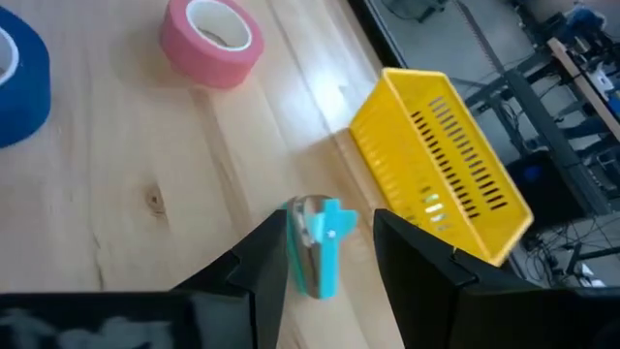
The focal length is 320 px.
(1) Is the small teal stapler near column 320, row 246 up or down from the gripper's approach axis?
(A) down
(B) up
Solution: A
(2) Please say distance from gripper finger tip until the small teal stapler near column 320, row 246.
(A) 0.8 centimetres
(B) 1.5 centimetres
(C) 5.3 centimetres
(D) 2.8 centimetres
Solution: C
